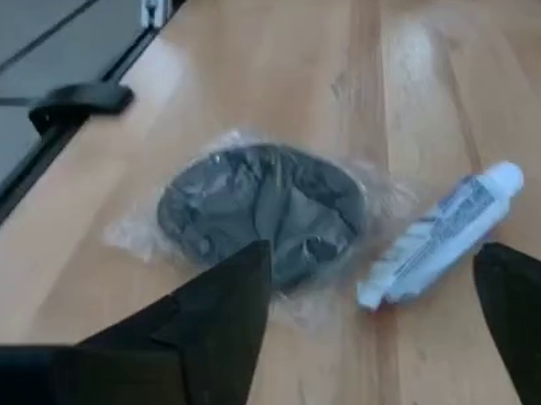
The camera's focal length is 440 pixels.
Prompt: If you extend the line from the white tube through the plastic-wrapped dark puck beyond the plastic-wrapped dark puck, does it keep heading right or left horizontally? Format: JSON
Response: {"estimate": "left"}

Prompt: If the arms must not cross, with one working from the image's left and the other from its right, which object goes to the right arm, the white tube or the plastic-wrapped dark puck? Format: JSON
Response: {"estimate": "the white tube"}

